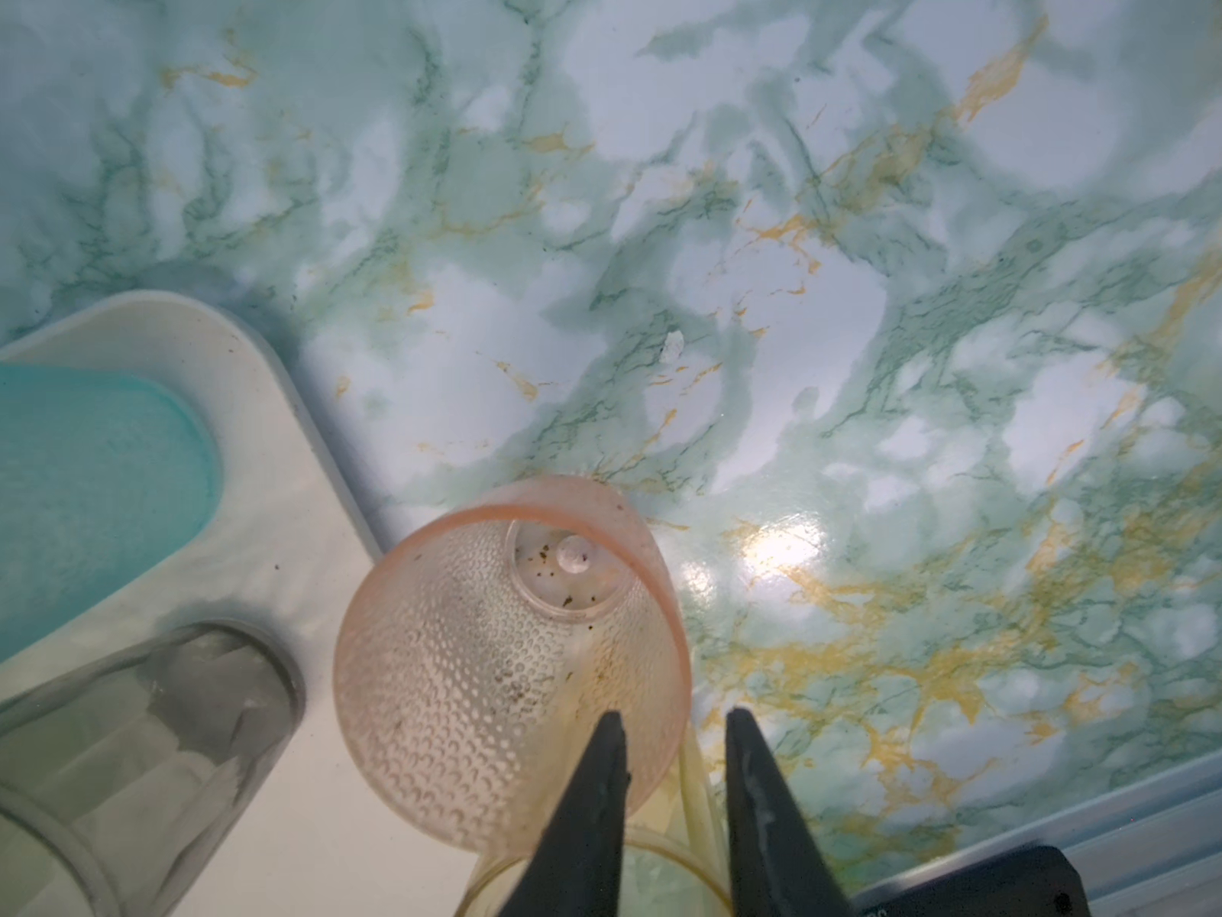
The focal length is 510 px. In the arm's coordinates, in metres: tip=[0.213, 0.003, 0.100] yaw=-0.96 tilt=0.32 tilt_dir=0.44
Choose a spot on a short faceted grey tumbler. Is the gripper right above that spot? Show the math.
Short faceted grey tumbler: at (69, 804)
Where the gripper would land: (649, 558)
Offset right in the picture ≈ -0.135 m
Offset up in the picture ≈ -0.029 m
Picture right, in the arm's axes = (cos(yaw), sin(yaw)) = (cos(-0.96), sin(-0.96)) = (0.574, -0.819)
Picture up, in the arm's axes = (-sin(yaw), cos(yaw)) = (0.819, 0.574)
Move = offset right * picture right + offset up * picture up = -0.135 * (0.574, -0.819) + (-0.029) * (0.819, 0.574) = (-0.101, 0.094) m
Target = tip + move = (0.213, 0.003) + (-0.101, 0.094) = (0.112, 0.097) m
Distance to move = sqrt((-0.101)^2 + 0.094^2) = 0.138 m
Lined up (within 0.02 m)? 0.138 >= 0.02, so no
